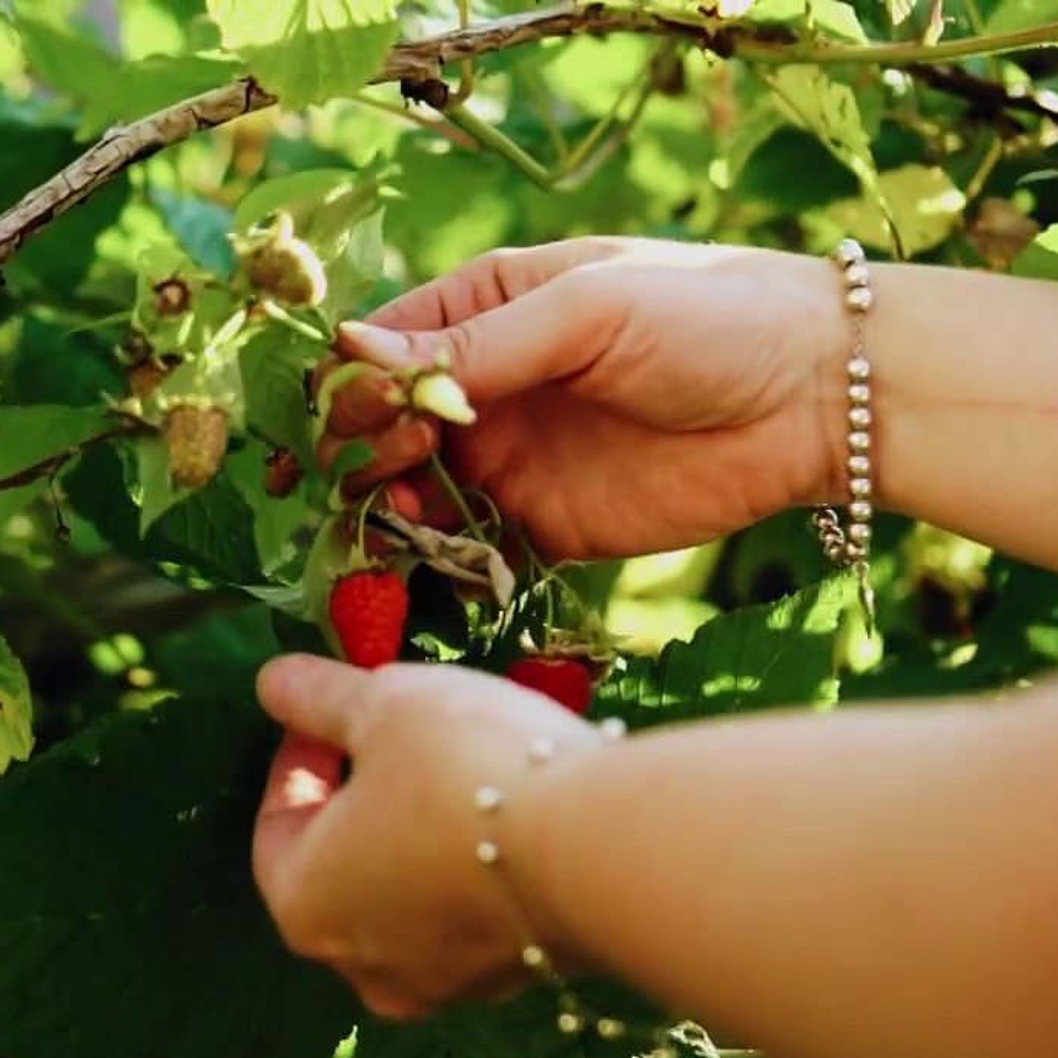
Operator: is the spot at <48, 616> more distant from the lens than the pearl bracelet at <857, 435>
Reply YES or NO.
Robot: YES.
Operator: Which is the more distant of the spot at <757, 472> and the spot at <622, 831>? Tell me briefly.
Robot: Farther: the spot at <757, 472>
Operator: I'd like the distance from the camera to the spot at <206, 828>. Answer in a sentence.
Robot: The camera is 0.530 m from the spot at <206, 828>.
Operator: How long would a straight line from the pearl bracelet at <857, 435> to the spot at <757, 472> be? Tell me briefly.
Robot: approx 0.022 m
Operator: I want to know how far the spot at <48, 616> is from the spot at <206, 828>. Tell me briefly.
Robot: Close to 0.167 m.
